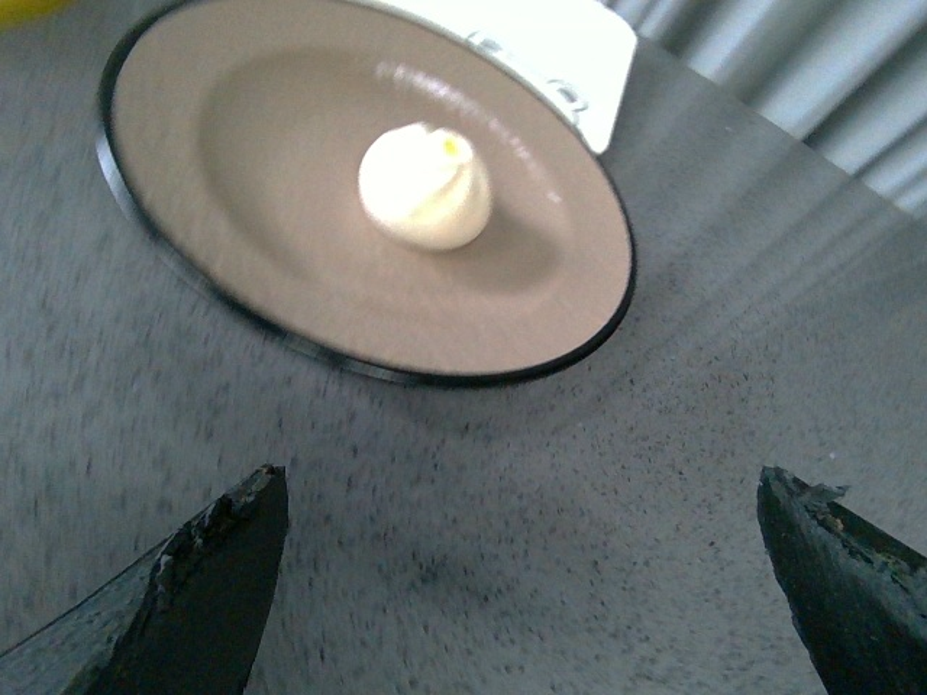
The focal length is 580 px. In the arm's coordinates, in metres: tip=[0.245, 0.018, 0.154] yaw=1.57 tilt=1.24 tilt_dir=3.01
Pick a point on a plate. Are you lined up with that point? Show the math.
Plate: pixel (248, 174)
Where the gripper would land if lowered vertically: (354, 632)
Gap right in the picture ≈ -0.074 m
Gap up in the picture ≈ 0.156 m
Picture right, in the arm's axes = (cos(yaw), sin(yaw)) = (cos(1.57), sin(1.57)) = (0.001, 1.000)
Picture up, in the arm's axes = (-sin(yaw), cos(yaw)) = (-1.000, 0.001)
Move = gap right × picture right + gap up × picture up = -0.074 × (0.001, 1.000) + 0.156 × (-1.000, 0.001) = (-0.156, -0.074) m
Goal = tip + move = (0.245, 0.018) + (-0.156, -0.074) = (0.089, -0.056) m
Length of the move = √((-0.156)² + (-0.074)²) = 0.173 m
Lined up (within 0.02 m)? 0.173 ≥ 0.02, so no
